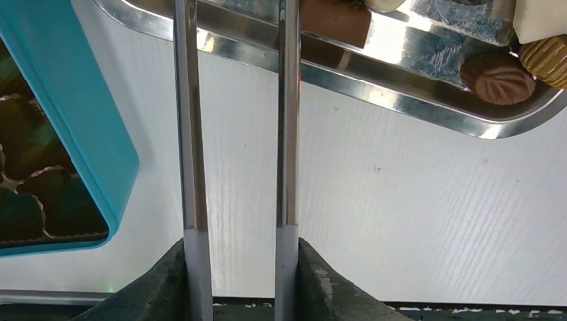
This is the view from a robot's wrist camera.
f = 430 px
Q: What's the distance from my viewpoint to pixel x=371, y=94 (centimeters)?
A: ~23.3 centimeters
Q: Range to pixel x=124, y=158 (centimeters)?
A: ~24.6 centimeters
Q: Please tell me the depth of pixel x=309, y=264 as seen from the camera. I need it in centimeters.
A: ~11.1 centimeters
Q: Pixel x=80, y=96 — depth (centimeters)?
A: ~20.2 centimeters
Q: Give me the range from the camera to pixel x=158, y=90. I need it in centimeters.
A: ~24.0 centimeters
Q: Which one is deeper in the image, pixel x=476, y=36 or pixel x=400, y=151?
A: pixel x=400, y=151
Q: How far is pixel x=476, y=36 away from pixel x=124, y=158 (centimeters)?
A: ~19.9 centimeters
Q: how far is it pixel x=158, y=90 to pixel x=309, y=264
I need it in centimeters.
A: ~16.4 centimeters
